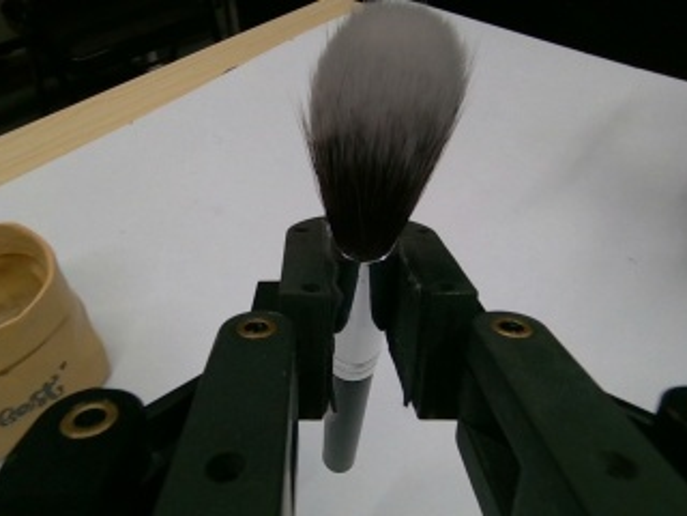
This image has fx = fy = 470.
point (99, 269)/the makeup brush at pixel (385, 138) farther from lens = Point (99, 269).
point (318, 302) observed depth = 7.9 cm.
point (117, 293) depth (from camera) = 27.0 cm.
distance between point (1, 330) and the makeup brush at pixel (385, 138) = 17.0 cm.
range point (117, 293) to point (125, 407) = 23.5 cm.
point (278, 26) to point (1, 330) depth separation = 40.6 cm.
